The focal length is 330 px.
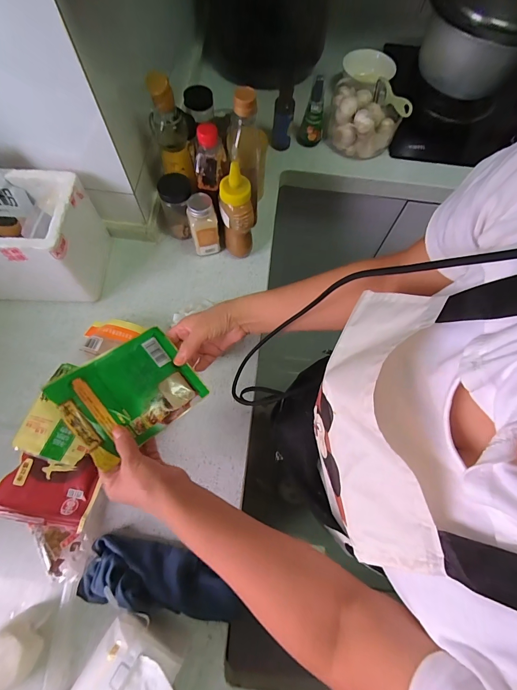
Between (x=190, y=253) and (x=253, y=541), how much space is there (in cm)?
53.3

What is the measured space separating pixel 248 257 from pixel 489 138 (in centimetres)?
101.7

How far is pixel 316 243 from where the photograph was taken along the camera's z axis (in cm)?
104.4

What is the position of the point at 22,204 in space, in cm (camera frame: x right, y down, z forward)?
(-38.9, -23.1, 54.6)

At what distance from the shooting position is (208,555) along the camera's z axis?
31.3cm

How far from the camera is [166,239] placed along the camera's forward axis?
0.674 meters

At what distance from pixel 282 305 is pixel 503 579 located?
0.332 metres

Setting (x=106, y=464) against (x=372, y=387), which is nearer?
(x=372, y=387)

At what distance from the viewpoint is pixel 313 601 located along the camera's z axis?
28.4cm

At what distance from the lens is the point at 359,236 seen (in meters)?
0.999

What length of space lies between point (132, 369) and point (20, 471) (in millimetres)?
211

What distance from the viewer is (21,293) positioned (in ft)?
1.907

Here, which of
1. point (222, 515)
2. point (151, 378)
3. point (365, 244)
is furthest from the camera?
point (365, 244)

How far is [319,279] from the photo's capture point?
0.429 meters

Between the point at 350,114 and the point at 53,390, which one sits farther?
the point at 350,114

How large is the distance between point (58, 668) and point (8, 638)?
3.58 inches

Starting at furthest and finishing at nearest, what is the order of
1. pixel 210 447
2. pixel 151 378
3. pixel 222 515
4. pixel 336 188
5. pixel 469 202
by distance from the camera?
pixel 336 188, pixel 210 447, pixel 151 378, pixel 222 515, pixel 469 202

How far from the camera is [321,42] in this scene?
84.6cm

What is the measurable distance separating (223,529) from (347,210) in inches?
34.27

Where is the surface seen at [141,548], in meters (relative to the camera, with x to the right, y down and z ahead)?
(-0.161, 0.280, 0.455)

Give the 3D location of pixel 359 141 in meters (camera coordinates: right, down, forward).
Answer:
(0.224, -0.451, 0.731)

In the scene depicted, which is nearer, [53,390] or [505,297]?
[505,297]

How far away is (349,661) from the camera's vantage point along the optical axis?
0.840 feet
